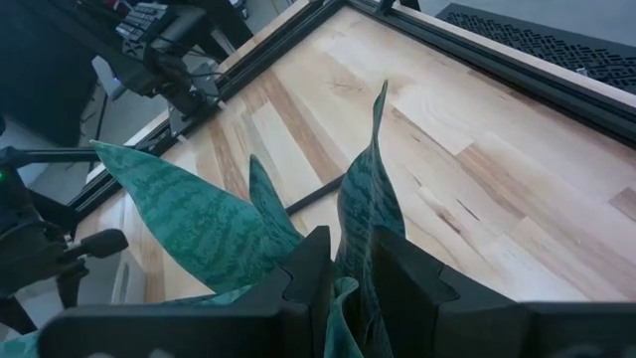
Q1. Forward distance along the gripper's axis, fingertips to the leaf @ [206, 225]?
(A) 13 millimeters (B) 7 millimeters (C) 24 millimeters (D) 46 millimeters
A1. D

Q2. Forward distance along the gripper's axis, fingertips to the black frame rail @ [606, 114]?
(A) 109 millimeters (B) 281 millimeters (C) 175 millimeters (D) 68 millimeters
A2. C

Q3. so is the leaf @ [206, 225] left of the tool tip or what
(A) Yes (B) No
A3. A

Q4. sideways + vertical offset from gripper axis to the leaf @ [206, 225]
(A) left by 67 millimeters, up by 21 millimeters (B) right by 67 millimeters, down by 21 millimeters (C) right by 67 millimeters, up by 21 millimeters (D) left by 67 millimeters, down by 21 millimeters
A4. D

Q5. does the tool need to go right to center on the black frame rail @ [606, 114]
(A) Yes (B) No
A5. A

